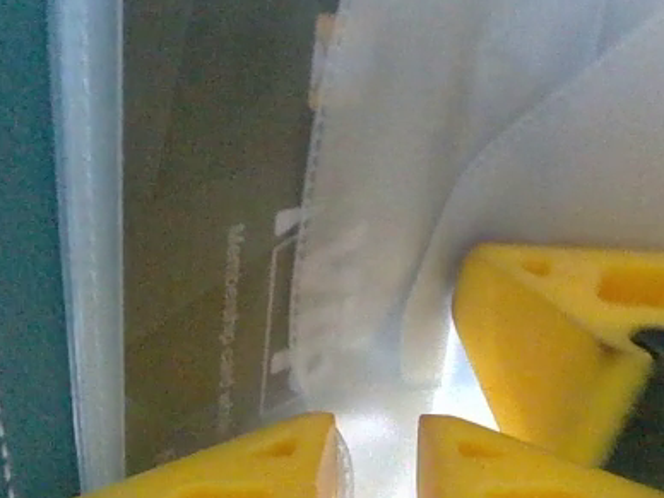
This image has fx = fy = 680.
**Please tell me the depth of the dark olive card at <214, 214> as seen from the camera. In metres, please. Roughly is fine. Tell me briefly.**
Looking through the camera, the dark olive card at <214, 214> is about 0.08 metres away.

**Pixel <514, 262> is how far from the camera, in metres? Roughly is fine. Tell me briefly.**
The camera is separated from pixel <514, 262> by 0.10 metres.

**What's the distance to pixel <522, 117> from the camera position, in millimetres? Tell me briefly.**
Pixel <522, 117> appears at a camera distance of 104 millimetres.

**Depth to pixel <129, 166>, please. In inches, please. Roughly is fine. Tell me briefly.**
Seen from the camera, pixel <129, 166> lies at a depth of 3 inches.

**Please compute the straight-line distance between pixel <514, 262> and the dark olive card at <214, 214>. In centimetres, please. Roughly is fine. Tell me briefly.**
As the crow flies, pixel <514, 262> to the dark olive card at <214, 214> is 5 centimetres.

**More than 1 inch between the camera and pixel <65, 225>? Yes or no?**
Yes

